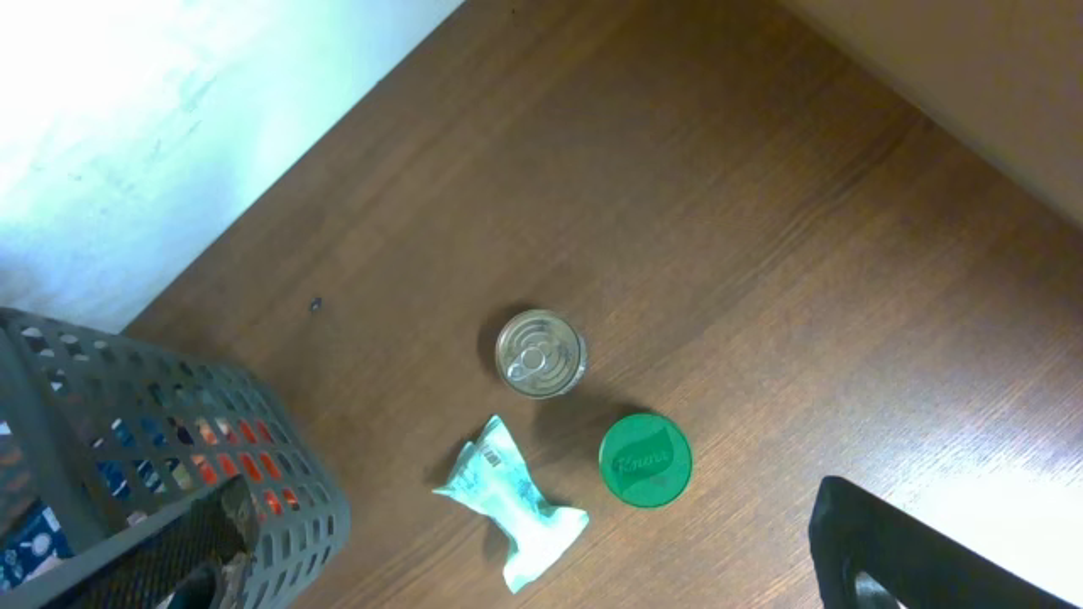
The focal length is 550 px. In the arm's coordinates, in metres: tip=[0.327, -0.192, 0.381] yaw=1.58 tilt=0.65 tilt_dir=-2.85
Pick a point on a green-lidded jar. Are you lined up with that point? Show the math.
Green-lidded jar: at (645, 455)
Spot straight below the gripper: (628, 432)
Offset right in the image ≈ 0.011 m
Offset up in the image ≈ -0.015 m
Image right, in the arm's axes = (cos(yaw), sin(yaw)) = (cos(1.58), sin(1.58)) = (-0.009, 1.000)
Image up, in the arm's axes = (-sin(yaw), cos(yaw)) = (-1.000, -0.009)
Move = offset right * image right + offset up * image up = 0.011 * (-0.009, 1.000) + (-0.015) * (-1.000, -0.009) = (0.015, 0.011) m
Target = tip + move = (0.327, -0.192) + (0.015, 0.011) = (0.342, -0.181) m
Distance to move = sqrt(0.015^2 + 0.011^2) = 0.019 m
Lined up (within 0.02 m)? 0.019 < 0.02, so yes
